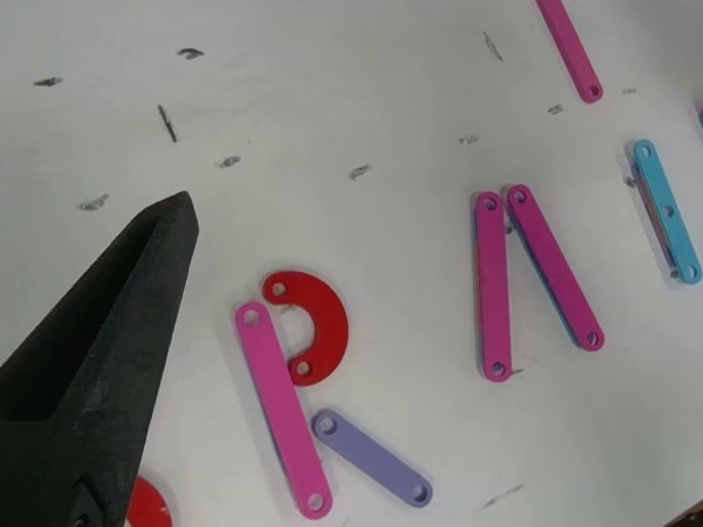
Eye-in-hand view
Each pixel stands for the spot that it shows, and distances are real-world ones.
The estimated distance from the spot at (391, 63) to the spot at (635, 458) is 33.3 centimetres.
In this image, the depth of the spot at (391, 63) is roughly 46.9 centimetres.
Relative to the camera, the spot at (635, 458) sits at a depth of 46.3 centimetres.
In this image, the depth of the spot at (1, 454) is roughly 7.5 centimetres.
